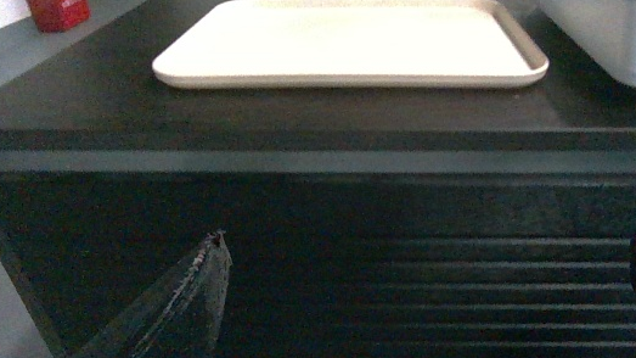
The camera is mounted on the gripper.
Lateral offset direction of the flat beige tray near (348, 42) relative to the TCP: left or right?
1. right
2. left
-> 2
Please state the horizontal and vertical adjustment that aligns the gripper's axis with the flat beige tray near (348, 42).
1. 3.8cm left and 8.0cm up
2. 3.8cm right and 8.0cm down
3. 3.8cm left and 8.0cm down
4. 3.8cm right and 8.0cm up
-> 3
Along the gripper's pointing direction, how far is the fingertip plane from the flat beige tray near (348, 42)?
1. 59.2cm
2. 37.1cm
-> 2
